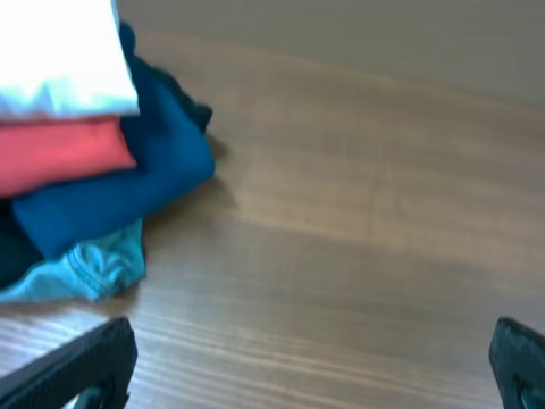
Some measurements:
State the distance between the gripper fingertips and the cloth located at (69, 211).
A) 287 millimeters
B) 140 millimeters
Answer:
A)
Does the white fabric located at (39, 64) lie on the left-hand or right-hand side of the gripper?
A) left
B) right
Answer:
A)
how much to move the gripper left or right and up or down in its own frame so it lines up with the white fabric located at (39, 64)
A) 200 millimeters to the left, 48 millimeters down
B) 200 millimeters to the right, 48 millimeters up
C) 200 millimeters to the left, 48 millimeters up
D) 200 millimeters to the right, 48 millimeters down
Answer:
C)
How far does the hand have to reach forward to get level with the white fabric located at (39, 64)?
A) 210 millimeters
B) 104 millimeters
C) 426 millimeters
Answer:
A)
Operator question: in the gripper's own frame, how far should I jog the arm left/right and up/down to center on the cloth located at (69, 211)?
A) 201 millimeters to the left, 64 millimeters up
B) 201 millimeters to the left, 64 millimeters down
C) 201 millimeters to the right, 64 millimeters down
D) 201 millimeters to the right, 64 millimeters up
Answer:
B)
